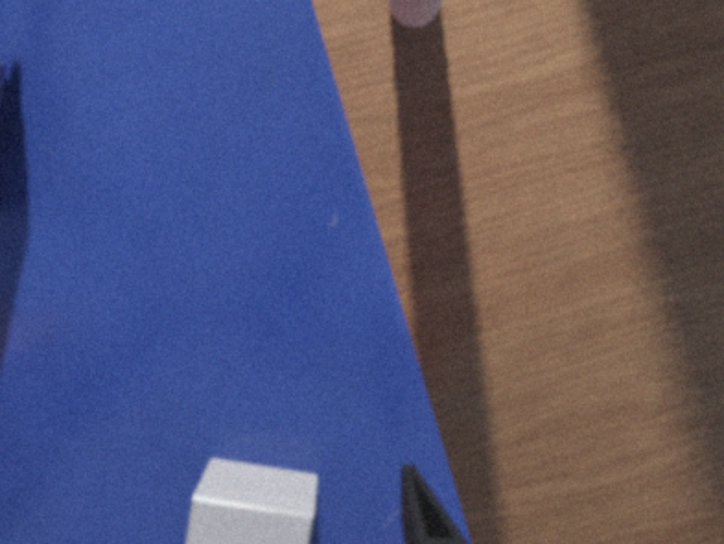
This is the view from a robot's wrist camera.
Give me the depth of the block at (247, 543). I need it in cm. The block at (247, 543) sits about 12.5 cm away.
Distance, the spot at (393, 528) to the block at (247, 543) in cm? roughly 4.0 cm
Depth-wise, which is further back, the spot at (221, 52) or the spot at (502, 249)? That would be the spot at (502, 249).
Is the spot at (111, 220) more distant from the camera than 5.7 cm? Yes.
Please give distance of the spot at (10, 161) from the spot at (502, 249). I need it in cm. Approximately 94.9 cm.
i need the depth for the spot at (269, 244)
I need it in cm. Roughly 13.2 cm from the viewpoint.
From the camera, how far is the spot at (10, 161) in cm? Maybe 12.7 cm.
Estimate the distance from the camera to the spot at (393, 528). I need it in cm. Estimated at 14.6 cm.
